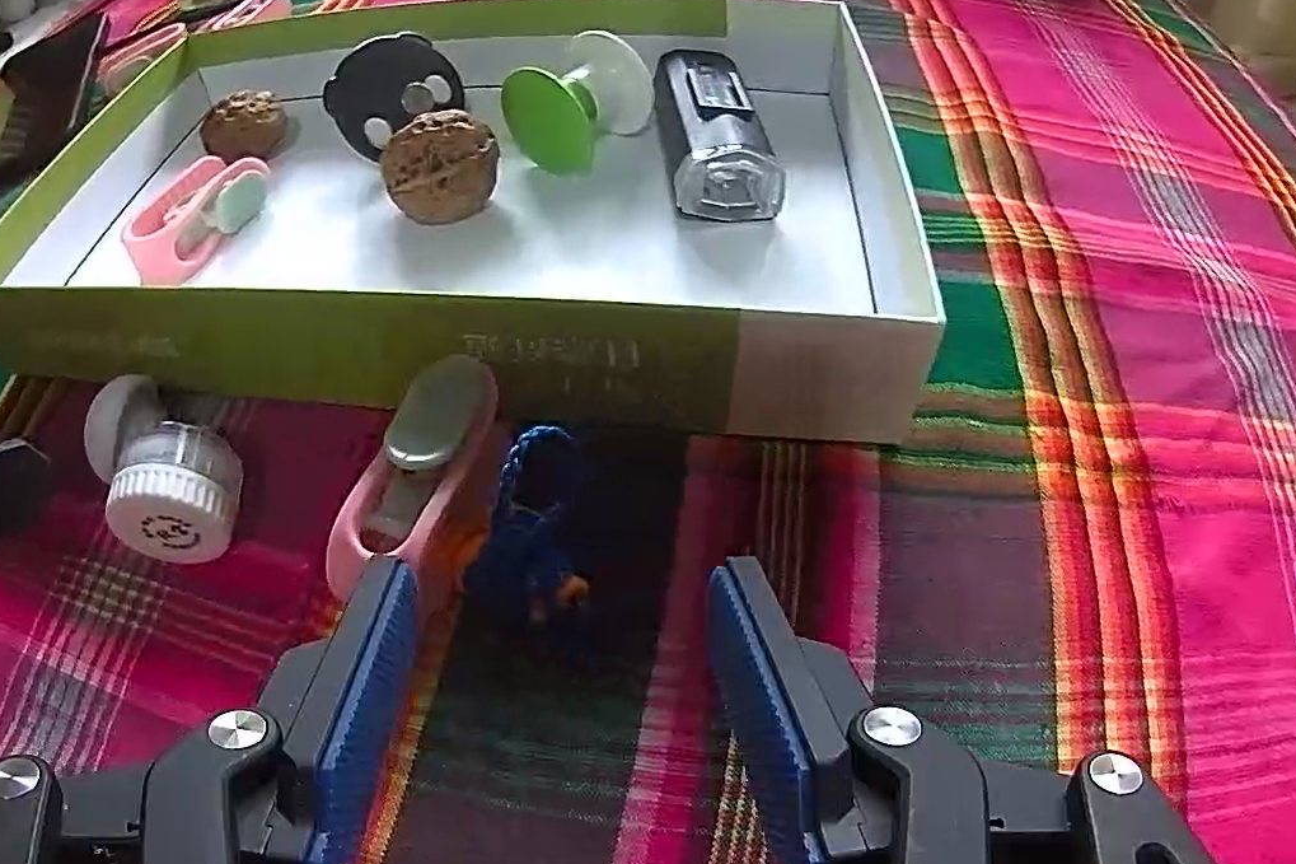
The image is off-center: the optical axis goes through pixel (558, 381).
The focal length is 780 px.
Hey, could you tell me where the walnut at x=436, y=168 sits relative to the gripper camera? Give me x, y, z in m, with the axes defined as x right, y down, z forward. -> (-0.030, -0.054, 0.194)
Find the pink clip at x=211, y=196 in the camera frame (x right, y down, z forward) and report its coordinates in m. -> (-0.100, -0.054, 0.209)
